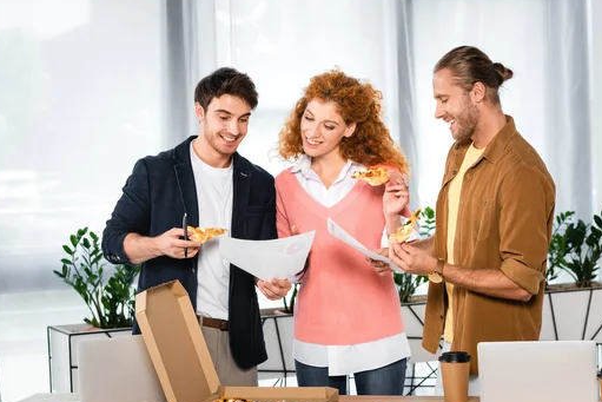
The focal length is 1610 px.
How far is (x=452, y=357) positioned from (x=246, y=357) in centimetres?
99

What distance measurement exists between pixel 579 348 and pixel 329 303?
4.02 ft

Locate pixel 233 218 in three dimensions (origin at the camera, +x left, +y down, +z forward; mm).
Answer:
(201, 53, 4827)

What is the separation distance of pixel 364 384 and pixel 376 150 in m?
0.75

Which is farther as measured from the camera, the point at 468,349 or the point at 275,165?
the point at 275,165

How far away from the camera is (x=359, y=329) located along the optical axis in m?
4.77

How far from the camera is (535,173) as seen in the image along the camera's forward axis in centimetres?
432

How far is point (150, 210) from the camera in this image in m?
4.81

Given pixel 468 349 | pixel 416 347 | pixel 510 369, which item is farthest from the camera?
pixel 416 347

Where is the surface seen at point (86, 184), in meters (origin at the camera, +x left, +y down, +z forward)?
(1.05, -0.08, 7.90)

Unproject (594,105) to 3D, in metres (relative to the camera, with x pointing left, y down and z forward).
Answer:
(-1.58, -0.52, 8.67)

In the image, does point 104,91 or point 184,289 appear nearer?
point 184,289

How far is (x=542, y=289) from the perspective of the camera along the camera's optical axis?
15.0 feet

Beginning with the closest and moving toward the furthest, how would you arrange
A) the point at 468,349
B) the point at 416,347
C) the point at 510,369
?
1. the point at 510,369
2. the point at 468,349
3. the point at 416,347

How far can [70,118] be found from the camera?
7862mm

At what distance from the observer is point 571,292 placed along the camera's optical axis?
808cm

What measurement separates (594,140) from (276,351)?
2.41 meters

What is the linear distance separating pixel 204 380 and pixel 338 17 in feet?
14.5

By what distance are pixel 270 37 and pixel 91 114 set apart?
1.03 m

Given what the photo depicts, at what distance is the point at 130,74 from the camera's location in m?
7.99

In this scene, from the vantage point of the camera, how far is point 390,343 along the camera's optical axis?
190 inches

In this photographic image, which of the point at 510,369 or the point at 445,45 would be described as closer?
the point at 510,369

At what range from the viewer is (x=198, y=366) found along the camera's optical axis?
14.0 feet
